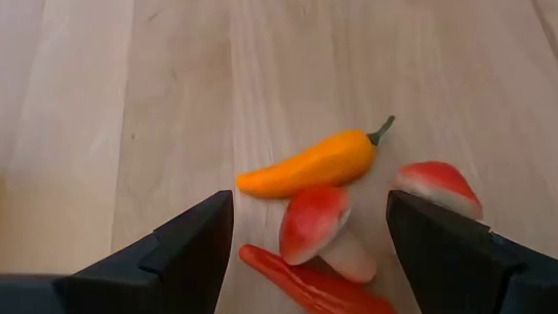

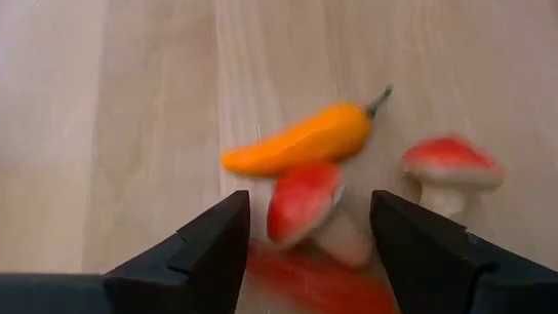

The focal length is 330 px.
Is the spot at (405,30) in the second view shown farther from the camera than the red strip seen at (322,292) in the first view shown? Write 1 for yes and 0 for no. 1
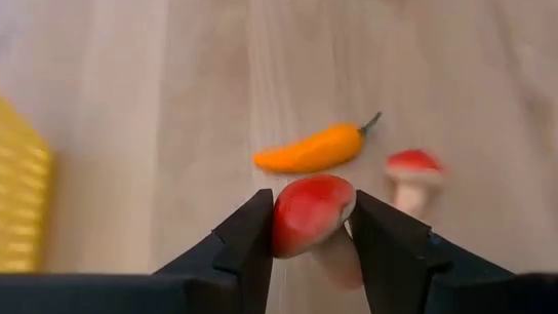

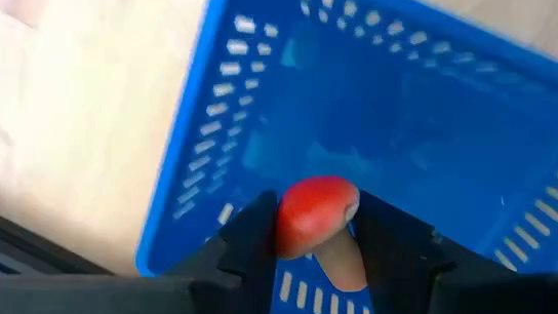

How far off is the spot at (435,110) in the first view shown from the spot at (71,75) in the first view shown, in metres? 0.162
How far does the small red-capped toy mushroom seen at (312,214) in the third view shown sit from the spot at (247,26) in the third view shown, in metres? 0.137
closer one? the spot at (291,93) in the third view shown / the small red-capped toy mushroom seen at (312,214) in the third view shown small red-capped toy mushroom seen at (312,214) in the third view shown
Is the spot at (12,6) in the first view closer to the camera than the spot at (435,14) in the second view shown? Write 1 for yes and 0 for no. 0
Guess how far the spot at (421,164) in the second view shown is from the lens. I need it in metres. 0.099
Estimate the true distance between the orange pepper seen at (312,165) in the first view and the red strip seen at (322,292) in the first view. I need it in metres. 0.042
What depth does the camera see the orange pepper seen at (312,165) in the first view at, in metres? 0.119
